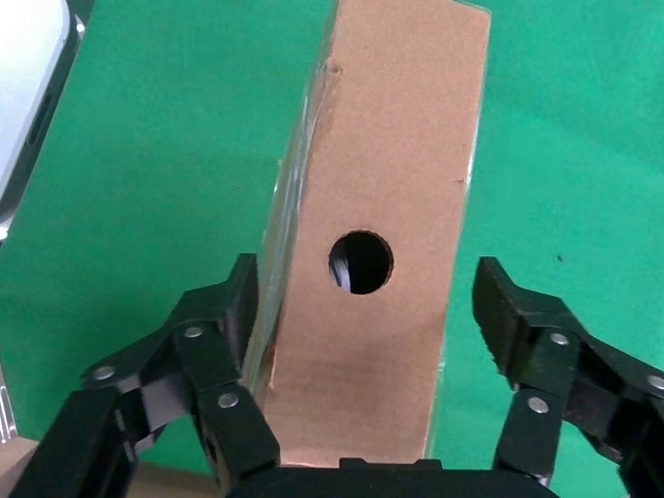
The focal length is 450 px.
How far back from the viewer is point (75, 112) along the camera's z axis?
372 mm

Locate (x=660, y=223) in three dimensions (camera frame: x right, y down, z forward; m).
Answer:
(0.313, -0.024, 0.421)

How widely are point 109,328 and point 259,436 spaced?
1.079 ft

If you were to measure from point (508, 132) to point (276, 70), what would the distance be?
8.45 inches

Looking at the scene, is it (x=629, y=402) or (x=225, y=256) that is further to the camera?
(x=225, y=256)

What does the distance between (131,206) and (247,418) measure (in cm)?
32.9

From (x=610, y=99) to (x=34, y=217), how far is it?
0.52 meters

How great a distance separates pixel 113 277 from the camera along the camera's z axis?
14.45 inches

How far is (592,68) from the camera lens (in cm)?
42.2

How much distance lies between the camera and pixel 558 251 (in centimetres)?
40.8

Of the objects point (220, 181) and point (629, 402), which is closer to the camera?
point (629, 402)

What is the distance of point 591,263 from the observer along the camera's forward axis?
1.350 feet

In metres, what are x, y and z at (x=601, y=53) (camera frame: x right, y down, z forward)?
(0.256, -0.186, 0.424)

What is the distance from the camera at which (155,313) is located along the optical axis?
0.37 metres

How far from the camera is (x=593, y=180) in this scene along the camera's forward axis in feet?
1.36

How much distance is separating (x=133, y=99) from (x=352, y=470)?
15.06 inches

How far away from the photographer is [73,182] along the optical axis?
369mm

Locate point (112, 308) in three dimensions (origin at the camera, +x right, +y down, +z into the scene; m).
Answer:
(-0.176, 0.048, 0.365)

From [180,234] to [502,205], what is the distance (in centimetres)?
28.2

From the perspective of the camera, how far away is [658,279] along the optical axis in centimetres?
41.8
